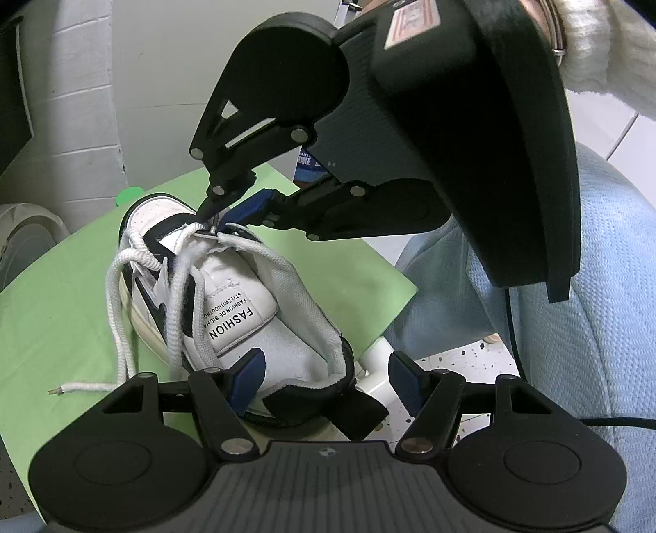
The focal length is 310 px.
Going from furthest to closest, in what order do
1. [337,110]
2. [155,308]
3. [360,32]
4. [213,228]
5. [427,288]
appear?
1. [427,288]
2. [213,228]
3. [155,308]
4. [337,110]
5. [360,32]

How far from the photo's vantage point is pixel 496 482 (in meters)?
0.044

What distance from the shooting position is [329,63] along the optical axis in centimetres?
8.2

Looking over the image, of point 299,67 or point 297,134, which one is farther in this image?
point 297,134

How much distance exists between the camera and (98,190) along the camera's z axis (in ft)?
1.229

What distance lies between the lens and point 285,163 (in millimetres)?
434

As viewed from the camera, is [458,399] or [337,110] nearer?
[458,399]

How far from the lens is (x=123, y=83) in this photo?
256 mm

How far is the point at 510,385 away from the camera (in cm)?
8.0

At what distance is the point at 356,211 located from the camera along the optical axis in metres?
0.152

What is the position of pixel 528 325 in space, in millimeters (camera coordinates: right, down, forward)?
(152, 30, 196)

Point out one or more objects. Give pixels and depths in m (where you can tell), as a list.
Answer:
- white shoe (246, 295): 0.190 m
- white sleeve (607, 62)
- green table (62, 320)

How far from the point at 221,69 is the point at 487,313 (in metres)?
0.403

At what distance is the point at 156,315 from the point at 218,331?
42mm

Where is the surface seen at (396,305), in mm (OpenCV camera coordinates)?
(70, 20, 316)

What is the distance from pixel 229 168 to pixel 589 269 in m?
0.215

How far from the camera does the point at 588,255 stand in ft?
0.458

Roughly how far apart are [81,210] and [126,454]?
0.552 meters
